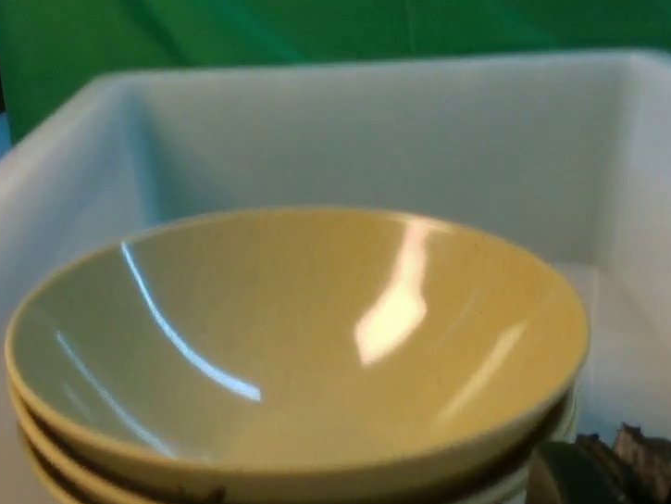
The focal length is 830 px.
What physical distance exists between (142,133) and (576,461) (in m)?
0.55

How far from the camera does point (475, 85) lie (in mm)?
613

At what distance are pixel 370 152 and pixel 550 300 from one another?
294 millimetres

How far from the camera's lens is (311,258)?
448mm

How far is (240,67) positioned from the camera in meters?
0.66

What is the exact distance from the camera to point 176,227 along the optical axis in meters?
0.43

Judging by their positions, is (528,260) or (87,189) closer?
(528,260)

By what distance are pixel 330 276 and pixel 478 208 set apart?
0.770 feet

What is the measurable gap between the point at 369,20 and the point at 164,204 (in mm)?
209

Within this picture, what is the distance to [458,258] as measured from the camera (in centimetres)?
42.0

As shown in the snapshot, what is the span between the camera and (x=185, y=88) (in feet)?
2.00

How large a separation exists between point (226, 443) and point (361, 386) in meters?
0.07

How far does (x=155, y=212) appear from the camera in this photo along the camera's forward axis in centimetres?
63.1

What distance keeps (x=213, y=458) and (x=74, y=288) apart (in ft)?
0.32

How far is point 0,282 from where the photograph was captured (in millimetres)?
353

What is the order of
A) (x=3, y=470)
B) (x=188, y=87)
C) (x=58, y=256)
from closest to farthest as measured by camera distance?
(x=3, y=470), (x=58, y=256), (x=188, y=87)

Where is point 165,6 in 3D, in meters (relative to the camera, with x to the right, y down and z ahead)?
(-0.131, -0.188, 0.647)

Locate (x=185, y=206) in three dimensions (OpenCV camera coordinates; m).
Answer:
(-0.116, -0.035, 0.641)

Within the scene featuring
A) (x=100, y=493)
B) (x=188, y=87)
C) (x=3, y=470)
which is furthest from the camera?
(x=188, y=87)

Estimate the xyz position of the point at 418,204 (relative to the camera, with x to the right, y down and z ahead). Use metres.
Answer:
(0.063, -0.036, 0.644)

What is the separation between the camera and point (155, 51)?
2.168 ft

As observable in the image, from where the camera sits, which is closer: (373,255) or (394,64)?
(373,255)

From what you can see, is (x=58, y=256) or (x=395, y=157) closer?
(x=58, y=256)
